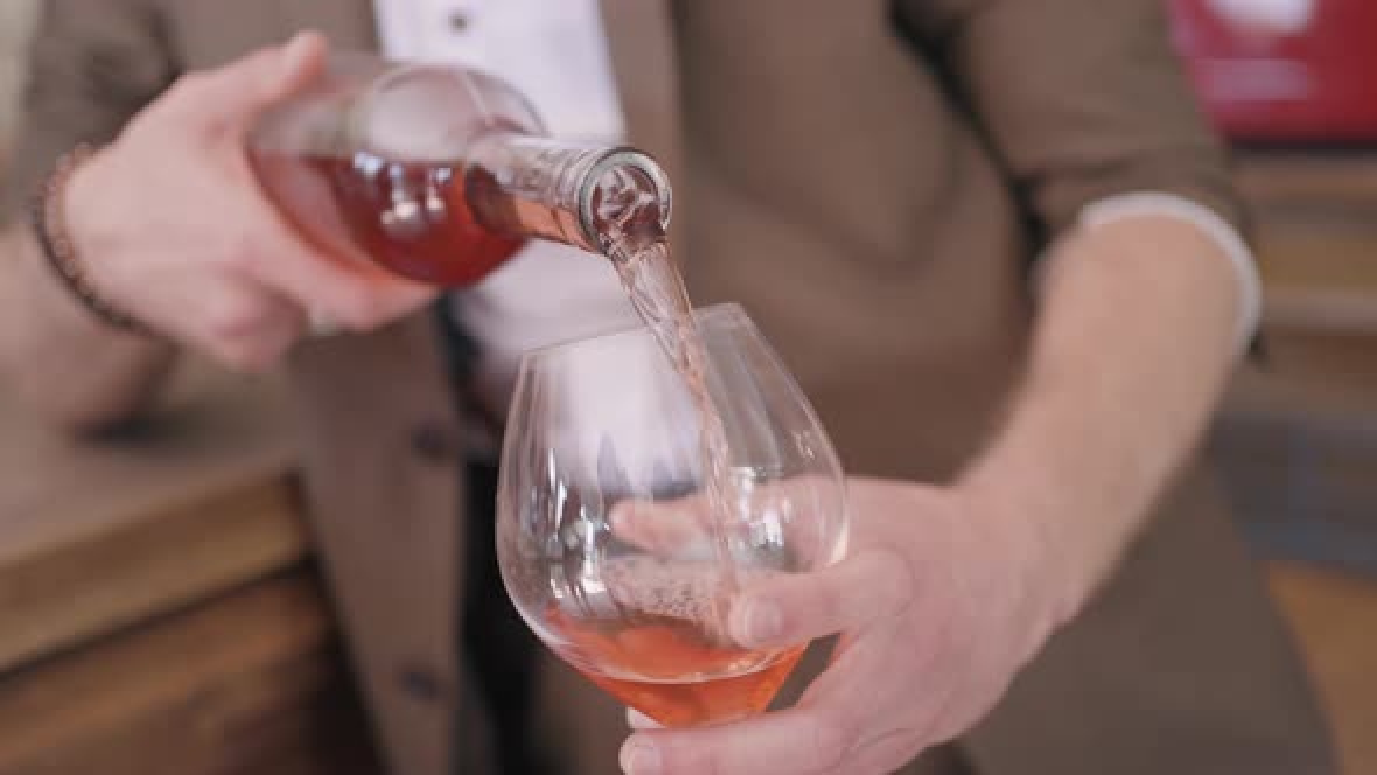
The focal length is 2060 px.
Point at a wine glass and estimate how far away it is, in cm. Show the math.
Pixel: (656, 512)
Opposite edges: (647, 330), (666, 722)
Size in the image = √((666 - 647)² + (722 - 330)²) = 392 px
Actual size ≈ 11.0 cm
Depth = focal length × actual size / size in the image = 2060 × 11.0 / 392 = 57.8 cm
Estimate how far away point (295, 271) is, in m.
0.699
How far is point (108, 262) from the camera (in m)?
0.763
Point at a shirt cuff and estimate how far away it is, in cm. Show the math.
Pixel: (1207, 227)
Opposite edges: (1116, 194), (1261, 292)
Size in the image = √((1261 - 1116)² + (292 - 194)²) = 175 px
Actual size ≈ 7.1 cm
Depth = focal length × actual size / size in the image = 2060 × 7.1 / 175 = 83.6 cm
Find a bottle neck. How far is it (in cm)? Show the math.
Pixel: (563, 190)
Opposite edges: (465, 178), (670, 201)
Size in the image = √((670 - 465)² + (201 - 178)²) = 206 px
Actual size ≈ 5.4 cm
Depth = focal length × actual size / size in the image = 2060 × 5.4 / 206 = 54.0 cm
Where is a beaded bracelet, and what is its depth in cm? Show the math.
Pixel: (64, 246)
Opposite edges: (47, 178), (115, 327)
Size in the image = √((115 - 47)² + (327 - 178)²) = 164 px
Actual size ≈ 6.2 cm
Depth = focal length × actual size / size in the image = 2060 × 6.2 / 164 = 77.9 cm
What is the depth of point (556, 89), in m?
0.805
